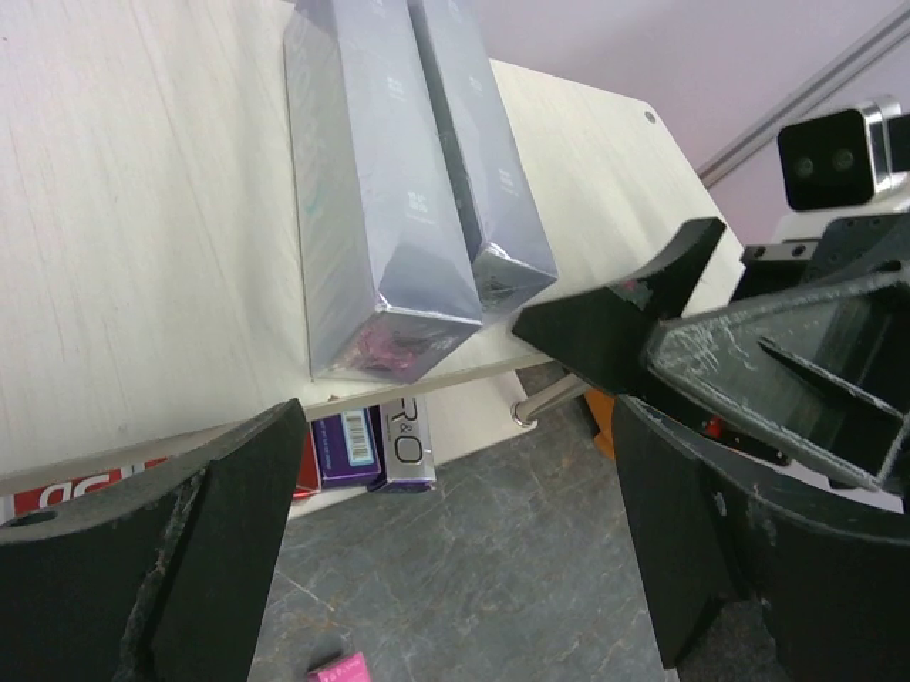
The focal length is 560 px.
Prompt: how far forward must the claw go to be level with the silver carton at (393,304)
(Unit: m)
Response: approx. 0.021 m

Prompt: Looking at the image, does the silver carton at (393,304) sit to the right of the end effector?
Response: nope

